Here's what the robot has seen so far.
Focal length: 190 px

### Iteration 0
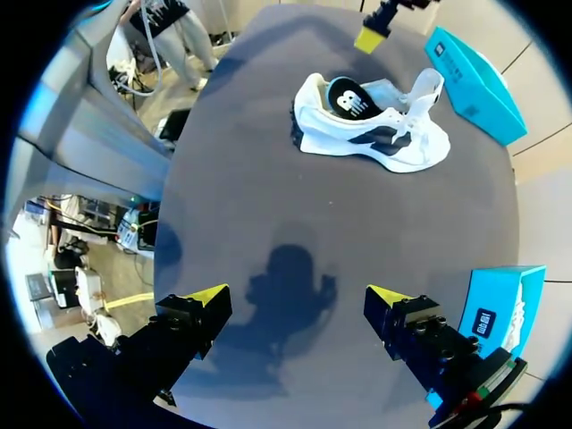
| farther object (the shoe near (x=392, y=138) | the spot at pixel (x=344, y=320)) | The spot at pixel (x=344, y=320) |
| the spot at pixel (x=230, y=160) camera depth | 12 inches |
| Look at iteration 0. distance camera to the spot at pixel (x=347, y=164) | 11 inches |

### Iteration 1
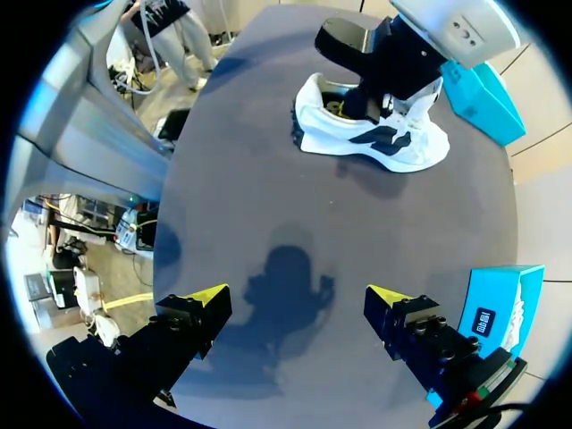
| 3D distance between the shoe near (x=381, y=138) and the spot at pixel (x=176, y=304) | 11 inches |

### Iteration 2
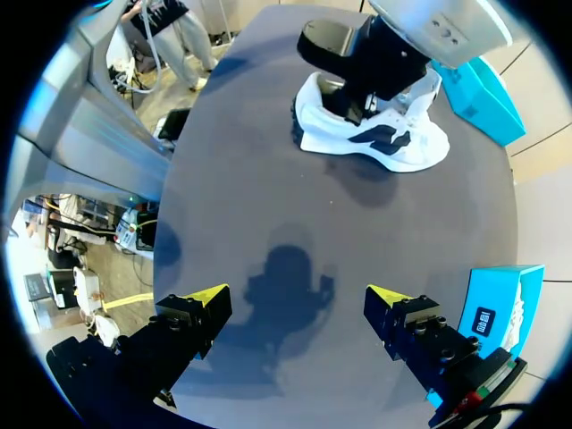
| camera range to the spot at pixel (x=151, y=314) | 38 inches |
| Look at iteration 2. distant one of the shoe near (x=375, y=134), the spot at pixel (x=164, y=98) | The spot at pixel (x=164, y=98) |

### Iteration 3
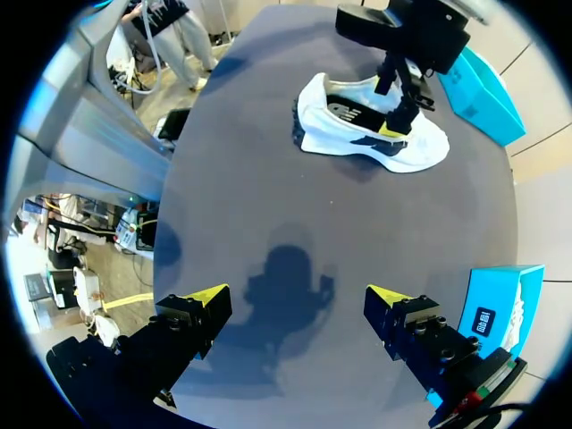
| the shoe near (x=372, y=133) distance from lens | 9 inches |
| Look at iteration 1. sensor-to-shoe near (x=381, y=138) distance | 9 inches |
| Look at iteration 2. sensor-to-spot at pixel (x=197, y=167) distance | 11 inches |
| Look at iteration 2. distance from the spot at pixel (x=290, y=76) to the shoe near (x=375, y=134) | 10 inches |
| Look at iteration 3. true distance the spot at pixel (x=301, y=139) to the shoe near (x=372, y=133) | 5 inches |
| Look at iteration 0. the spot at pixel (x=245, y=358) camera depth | 10 inches |
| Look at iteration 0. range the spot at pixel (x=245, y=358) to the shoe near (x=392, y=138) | 17 inches |
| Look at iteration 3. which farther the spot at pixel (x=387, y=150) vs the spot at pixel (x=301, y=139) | The spot at pixel (x=301, y=139) |
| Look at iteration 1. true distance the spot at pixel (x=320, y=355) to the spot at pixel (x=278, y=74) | 22 inches |
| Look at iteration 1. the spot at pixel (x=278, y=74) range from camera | 13 inches |
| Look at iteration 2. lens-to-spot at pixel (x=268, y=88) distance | 12 inches |
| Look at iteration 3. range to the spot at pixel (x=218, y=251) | 11 inches |
